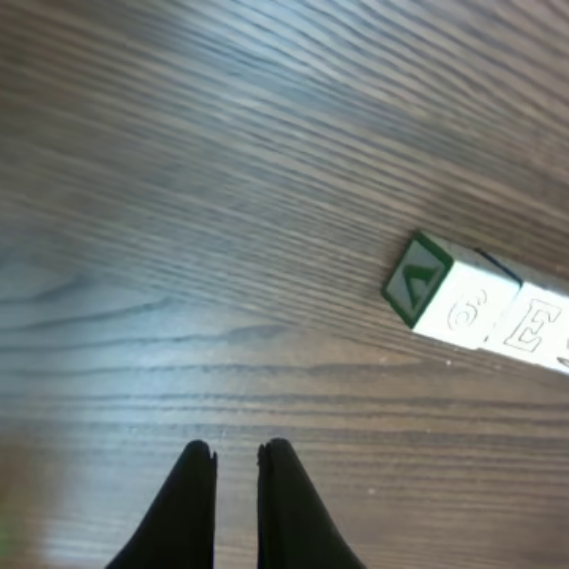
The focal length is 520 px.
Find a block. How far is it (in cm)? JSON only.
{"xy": [451, 291], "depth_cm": 17.5}
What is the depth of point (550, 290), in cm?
18.2
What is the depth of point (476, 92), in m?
0.17
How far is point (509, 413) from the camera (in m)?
0.25
